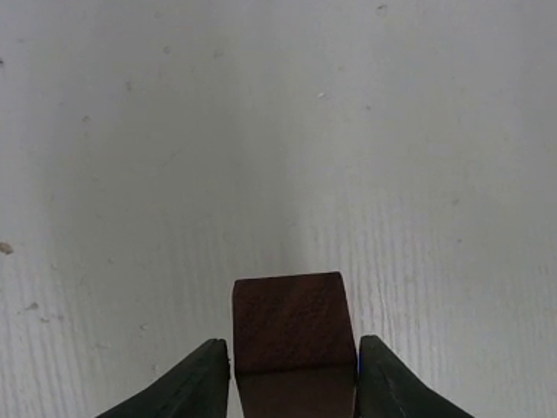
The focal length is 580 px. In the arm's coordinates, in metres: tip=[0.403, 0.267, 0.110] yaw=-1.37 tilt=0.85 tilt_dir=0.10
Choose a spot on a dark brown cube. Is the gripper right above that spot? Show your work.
Dark brown cube: at (293, 317)
Going straight down, the gripper lands at: (293, 351)
Offset right in the image ≈ 0.001 m
Offset up in the image ≈ 0.009 m
Image right, in the arm's axes = (cos(yaw), sin(yaw)) = (cos(-1.37), sin(-1.37)) = (0.199, -0.980)
Image up, in the arm's axes = (-sin(yaw), cos(yaw)) = (0.980, 0.199)
Move = offset right * image right + offset up * image up = 0.001 * (0.199, -0.980) + 0.009 * (0.980, 0.199) = (0.009, 0.001) m
New position = tip + move = (0.403, 0.267) + (0.009, 0.001) = (0.412, 0.268) m
Distance to move = sqrt(0.009^2 + 0.001^2) = 0.009 m
Lined up (within 0.02 m)? 0.009 < 0.02, so yes
